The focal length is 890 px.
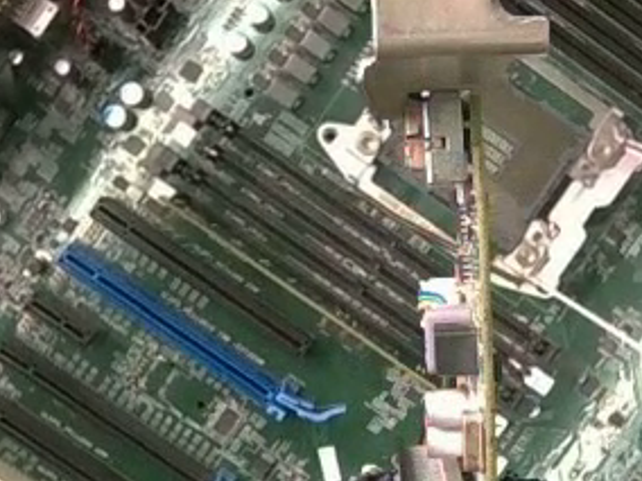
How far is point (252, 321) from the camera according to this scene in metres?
0.321

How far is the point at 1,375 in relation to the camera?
1.080 feet

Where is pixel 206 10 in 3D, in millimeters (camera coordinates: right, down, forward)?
(-40, -82, 321)

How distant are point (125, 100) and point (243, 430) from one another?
12.5 centimetres

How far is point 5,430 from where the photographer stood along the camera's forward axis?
12.84 inches

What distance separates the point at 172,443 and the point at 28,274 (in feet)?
0.262

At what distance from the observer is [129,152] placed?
32.3cm

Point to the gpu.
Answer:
(460, 35)

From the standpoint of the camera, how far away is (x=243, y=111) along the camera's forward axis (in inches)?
12.63

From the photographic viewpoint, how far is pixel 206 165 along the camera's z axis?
31.8 cm

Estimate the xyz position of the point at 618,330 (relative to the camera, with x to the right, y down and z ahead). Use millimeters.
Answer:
(108, 33, 316)

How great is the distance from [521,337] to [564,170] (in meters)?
0.062

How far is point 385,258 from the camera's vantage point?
12.52 inches

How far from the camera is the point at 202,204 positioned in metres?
0.316

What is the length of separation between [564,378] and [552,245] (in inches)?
1.95

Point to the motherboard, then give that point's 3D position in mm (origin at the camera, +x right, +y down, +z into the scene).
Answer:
(218, 82), at (-36, -56, 321)
